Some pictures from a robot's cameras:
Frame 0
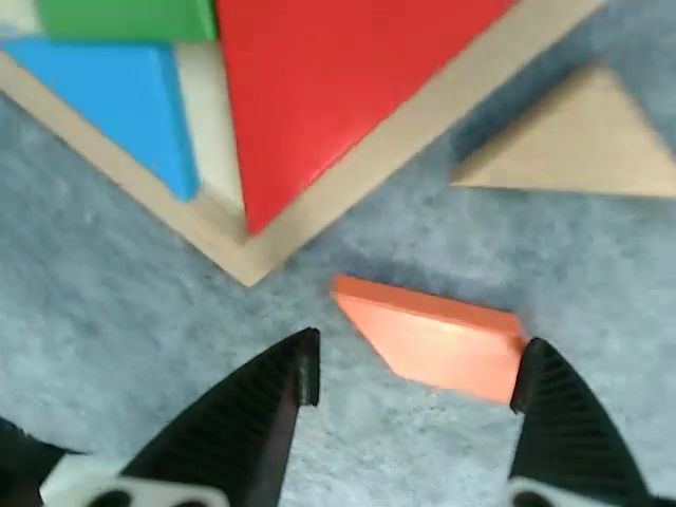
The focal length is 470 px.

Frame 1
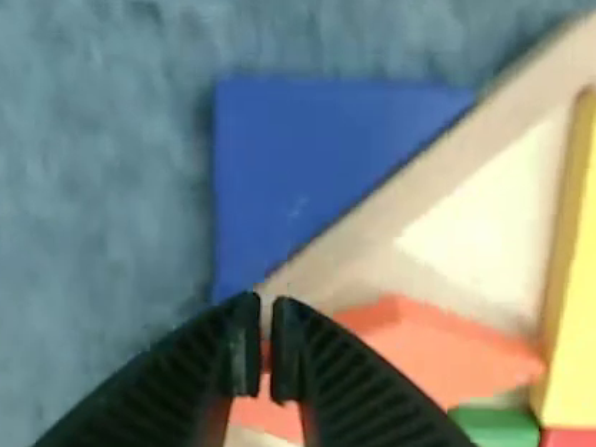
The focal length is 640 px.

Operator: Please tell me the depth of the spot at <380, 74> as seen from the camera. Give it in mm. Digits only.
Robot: 119
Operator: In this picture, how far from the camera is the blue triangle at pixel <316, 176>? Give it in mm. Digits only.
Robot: 117
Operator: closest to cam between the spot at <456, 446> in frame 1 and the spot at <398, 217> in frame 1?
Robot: spot at <456, 446> in frame 1
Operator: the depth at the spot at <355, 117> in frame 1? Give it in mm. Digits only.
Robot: 113
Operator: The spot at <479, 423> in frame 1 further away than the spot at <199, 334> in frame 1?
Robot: Yes.
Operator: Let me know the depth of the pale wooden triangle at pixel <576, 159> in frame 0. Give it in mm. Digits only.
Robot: 90
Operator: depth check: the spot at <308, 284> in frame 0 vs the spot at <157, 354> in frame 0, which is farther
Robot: spot at <157, 354> in frame 0
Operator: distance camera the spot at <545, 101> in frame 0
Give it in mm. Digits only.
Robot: 91
